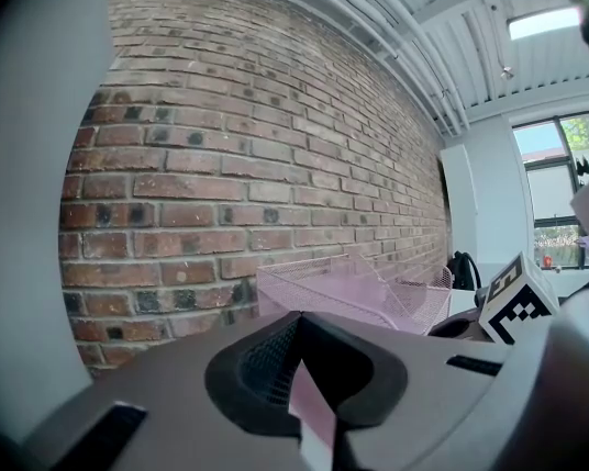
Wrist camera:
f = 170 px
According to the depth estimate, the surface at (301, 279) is 438mm from the camera.
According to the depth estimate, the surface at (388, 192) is 693mm from the camera.
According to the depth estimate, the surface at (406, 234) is 771mm from the camera.
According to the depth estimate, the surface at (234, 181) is 361mm from the camera.
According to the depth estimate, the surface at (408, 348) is 53mm from the camera.
